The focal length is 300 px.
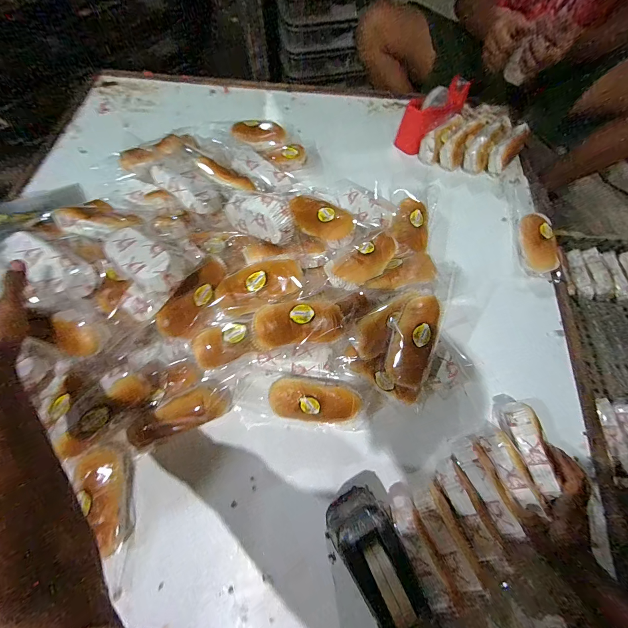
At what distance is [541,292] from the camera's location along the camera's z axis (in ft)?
2.00

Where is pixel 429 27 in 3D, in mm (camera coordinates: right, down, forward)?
(311, -773, 819)

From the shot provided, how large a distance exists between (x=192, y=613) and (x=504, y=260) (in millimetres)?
797

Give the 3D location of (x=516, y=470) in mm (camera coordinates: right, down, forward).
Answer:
(292, 226, 438)

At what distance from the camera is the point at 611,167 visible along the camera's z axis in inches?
43.44

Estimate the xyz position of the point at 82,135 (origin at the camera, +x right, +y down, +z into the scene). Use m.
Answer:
(-0.587, -0.455, 0.771)

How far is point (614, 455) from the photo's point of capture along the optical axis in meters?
0.62

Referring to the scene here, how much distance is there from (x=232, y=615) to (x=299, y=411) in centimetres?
27.8

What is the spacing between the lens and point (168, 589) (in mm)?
421

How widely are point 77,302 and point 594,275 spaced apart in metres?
1.14

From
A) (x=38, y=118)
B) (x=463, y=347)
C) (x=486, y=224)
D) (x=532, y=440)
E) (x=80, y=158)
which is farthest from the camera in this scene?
(x=38, y=118)

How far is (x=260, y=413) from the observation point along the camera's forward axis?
0.51m

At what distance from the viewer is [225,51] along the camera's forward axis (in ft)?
3.85

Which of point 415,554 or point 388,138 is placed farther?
point 388,138

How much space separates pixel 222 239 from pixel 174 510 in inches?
17.25

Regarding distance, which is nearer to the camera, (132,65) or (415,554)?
(415,554)

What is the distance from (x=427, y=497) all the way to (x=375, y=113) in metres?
0.90

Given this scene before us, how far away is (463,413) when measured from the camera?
1.720 feet

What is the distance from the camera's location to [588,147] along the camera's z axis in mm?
1087

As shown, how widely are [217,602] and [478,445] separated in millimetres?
435

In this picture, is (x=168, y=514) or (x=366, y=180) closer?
(x=168, y=514)

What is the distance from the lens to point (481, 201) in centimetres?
69.7

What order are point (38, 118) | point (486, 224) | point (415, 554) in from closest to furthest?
point (415, 554)
point (486, 224)
point (38, 118)
